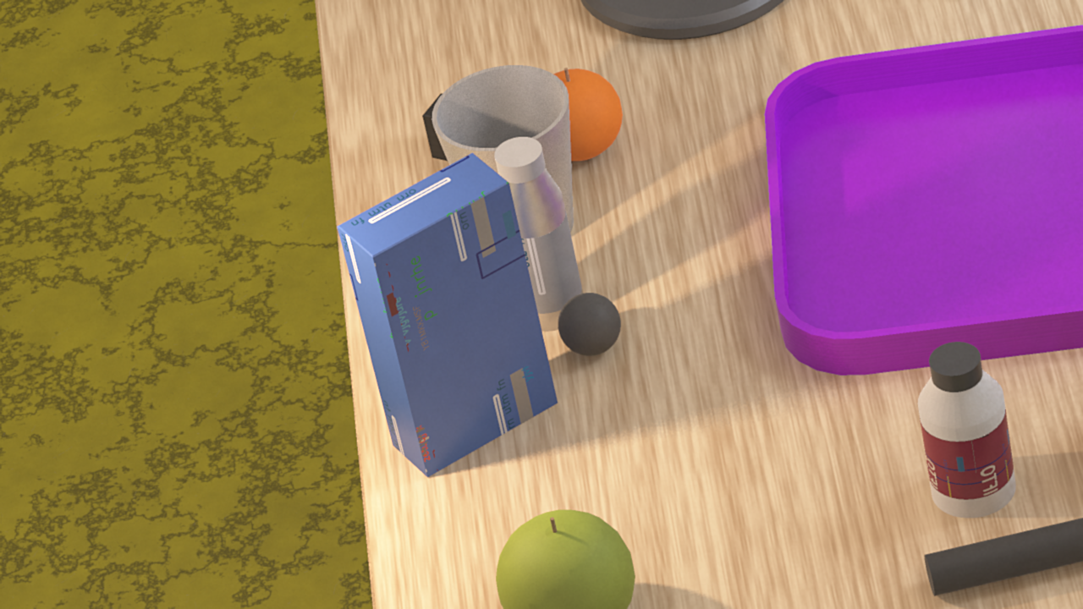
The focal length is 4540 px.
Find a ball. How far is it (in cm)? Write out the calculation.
Pixel: (589, 324)
Edges: (567, 346), (611, 302)
Size in pixels = sqrt((611 - 567)^2 + (346 - 302)^2) = 62 px
True size ≈ 3.9 cm
Distance = focal length * true size / size in pixels = 4540 * 3.9 / 62 = 285.6 cm
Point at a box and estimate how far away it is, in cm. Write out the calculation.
Pixel: (448, 314)
Edges: (366, 336), (533, 294)
Size in pixels = sqrt((533 - 366)^2 + (336 - 294)^2) = 172 px
True size ≈ 10.6 cm
Distance = focal length * true size / size in pixels = 4540 * 10.6 / 172 = 279.8 cm
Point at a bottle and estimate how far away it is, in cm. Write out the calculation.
Pixel: (965, 434)
Edges: (922, 435), (1006, 423)
Size in pixels = sqrt((1006 - 922)^2 + (435 - 423)^2) = 85 px
True size ≈ 5.0 cm
Distance = focal length * true size / size in pixels = 4540 * 5.0 / 85 = 267.1 cm
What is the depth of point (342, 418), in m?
3.980
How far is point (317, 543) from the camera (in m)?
3.860
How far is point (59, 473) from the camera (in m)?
3.987
